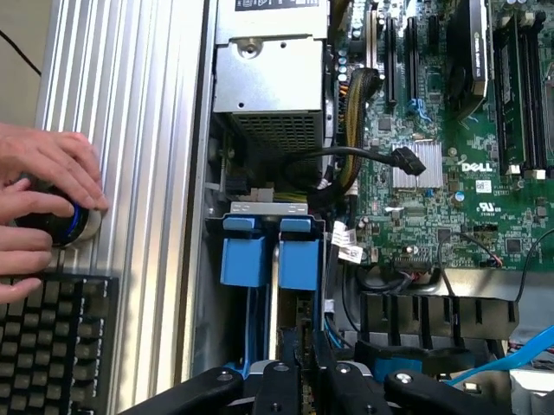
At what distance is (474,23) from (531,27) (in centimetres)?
10.1

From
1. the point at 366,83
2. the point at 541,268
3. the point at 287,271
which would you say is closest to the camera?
the point at 287,271

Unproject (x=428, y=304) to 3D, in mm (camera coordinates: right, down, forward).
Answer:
(105, 65, 235)

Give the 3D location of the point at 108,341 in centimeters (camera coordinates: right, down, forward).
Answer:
(-17.4, 13.5, 35.1)

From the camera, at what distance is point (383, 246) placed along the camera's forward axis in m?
0.32

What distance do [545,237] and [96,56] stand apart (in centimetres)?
52.6

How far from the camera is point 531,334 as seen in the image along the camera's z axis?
11.84 inches

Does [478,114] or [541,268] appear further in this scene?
[478,114]

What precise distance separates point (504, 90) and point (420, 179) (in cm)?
11.2

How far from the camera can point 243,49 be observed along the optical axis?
0.20 meters

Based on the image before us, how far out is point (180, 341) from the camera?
0.18 metres

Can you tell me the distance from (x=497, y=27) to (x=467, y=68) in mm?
105

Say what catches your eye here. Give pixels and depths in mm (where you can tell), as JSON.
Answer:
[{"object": "black keyboard", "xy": [53, 346], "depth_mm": 331}, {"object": "blue ring", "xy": [60, 223]}]

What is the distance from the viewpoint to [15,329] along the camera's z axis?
13.40 inches

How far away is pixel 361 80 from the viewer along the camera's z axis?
25.7 centimetres

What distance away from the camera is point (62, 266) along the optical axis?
0.38 m

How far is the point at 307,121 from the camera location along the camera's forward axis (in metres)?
0.21

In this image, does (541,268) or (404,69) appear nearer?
(541,268)
